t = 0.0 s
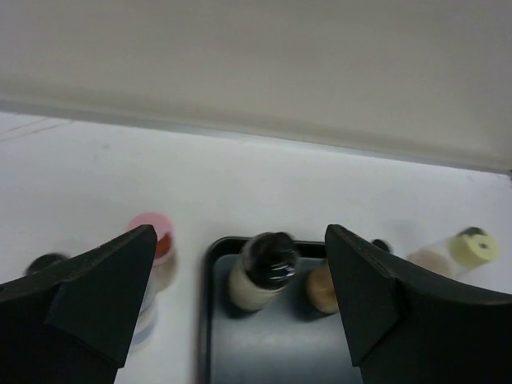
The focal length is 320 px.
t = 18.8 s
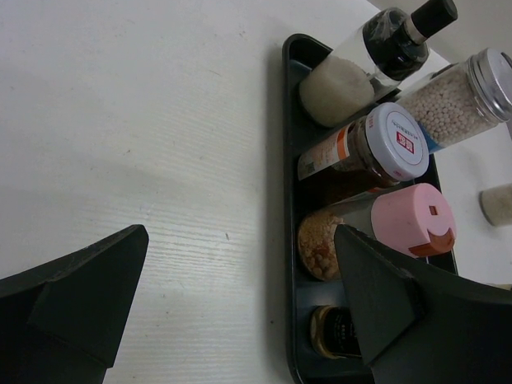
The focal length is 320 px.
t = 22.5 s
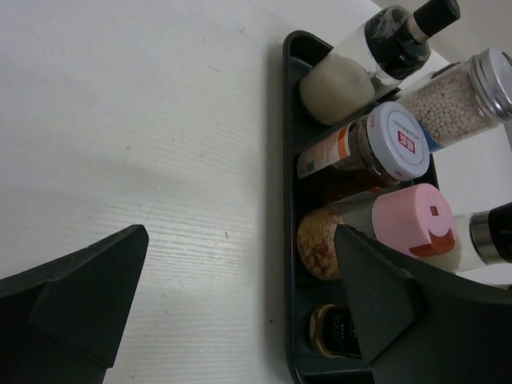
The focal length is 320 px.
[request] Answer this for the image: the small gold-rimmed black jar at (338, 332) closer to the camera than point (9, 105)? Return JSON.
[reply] {"estimate": false}
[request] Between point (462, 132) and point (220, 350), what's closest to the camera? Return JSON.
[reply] {"estimate": "point (220, 350)"}
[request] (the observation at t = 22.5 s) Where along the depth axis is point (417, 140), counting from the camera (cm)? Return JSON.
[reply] {"estimate_cm": 25.0}
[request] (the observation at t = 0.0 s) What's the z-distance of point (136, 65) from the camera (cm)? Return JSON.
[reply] {"estimate_cm": 45.6}
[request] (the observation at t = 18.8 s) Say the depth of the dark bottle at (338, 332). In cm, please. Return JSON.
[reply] {"estimate_cm": 23.6}
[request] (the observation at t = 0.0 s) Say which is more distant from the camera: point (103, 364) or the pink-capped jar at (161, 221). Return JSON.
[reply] {"estimate": "pink-capped jar at (161, 221)"}
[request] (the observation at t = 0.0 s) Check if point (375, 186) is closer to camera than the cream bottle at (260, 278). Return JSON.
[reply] {"estimate": false}
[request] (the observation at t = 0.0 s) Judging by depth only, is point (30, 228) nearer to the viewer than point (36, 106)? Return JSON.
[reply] {"estimate": true}
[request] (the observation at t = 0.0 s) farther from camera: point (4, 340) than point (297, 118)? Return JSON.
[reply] {"estimate": false}
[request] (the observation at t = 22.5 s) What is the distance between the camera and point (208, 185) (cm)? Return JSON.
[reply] {"estimate_cm": 24.5}
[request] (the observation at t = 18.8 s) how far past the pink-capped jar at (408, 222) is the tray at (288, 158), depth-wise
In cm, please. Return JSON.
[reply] {"estimate_cm": 7.5}
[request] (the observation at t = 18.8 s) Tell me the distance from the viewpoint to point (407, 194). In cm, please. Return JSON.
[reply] {"estimate_cm": 20.6}
